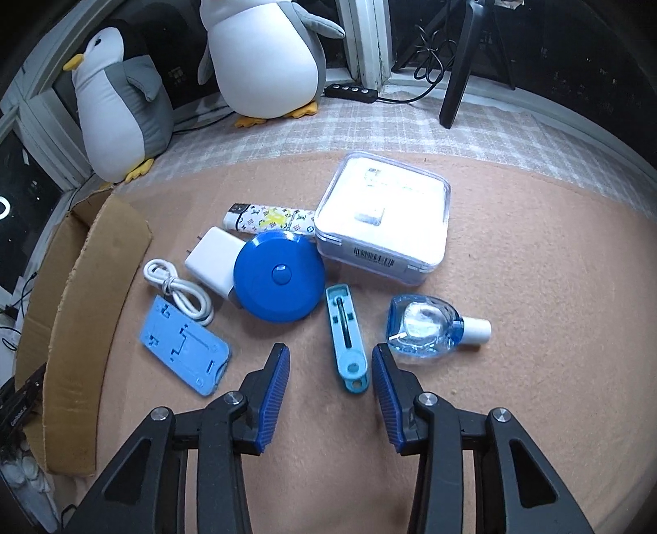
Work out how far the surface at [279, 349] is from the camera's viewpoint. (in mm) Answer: 114 mm
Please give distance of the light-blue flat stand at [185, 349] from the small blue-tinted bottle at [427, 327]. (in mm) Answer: 141 mm
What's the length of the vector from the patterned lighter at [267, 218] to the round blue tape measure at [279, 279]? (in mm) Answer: 58 mm
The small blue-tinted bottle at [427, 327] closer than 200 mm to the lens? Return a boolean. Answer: true
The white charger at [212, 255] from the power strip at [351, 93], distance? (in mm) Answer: 256 mm
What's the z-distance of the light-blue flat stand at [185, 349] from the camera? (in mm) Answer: 136 mm
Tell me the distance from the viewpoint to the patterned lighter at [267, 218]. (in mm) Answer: 164 mm
